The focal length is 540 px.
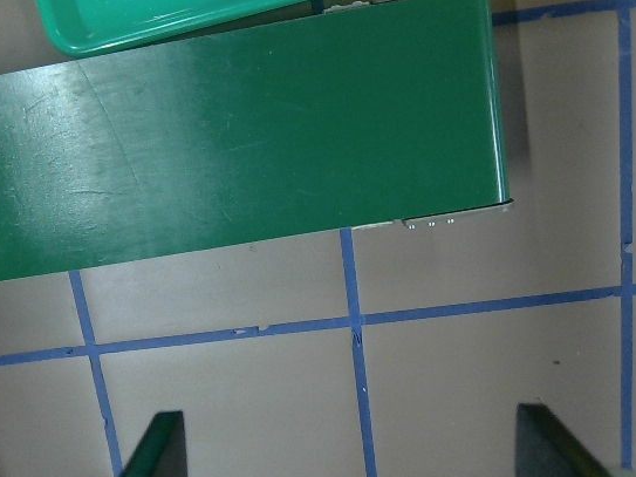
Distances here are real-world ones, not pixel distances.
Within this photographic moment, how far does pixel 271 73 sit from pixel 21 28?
227mm

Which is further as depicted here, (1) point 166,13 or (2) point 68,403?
(2) point 68,403

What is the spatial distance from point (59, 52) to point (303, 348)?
1.083 feet

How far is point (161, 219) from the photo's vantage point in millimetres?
400

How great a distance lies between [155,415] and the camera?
1.710ft

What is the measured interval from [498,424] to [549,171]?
0.782ft

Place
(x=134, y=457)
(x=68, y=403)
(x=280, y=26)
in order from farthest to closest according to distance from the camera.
(x=68, y=403) > (x=280, y=26) > (x=134, y=457)

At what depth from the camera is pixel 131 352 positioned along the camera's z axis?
50.7cm

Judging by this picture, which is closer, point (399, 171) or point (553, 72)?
point (399, 171)

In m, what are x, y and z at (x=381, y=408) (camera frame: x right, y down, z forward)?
(0.059, 0.159, 0.515)

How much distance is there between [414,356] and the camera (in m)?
0.502

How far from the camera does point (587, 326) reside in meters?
0.490

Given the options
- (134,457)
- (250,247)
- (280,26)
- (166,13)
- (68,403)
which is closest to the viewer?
(134,457)

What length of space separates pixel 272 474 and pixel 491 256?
11.63 inches

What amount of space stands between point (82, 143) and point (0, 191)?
0.074m

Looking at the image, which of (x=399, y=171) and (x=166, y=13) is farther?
(x=166, y=13)

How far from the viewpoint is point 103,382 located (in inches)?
20.30

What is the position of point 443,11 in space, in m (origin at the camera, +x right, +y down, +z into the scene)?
(0.084, -0.153, 0.364)

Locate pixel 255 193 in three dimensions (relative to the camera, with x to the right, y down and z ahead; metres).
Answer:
(-0.045, -0.032, 0.395)

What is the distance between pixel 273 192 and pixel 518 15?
240 millimetres

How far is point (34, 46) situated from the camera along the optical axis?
0.441 metres

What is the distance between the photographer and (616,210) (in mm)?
464

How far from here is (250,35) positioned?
1.220 feet
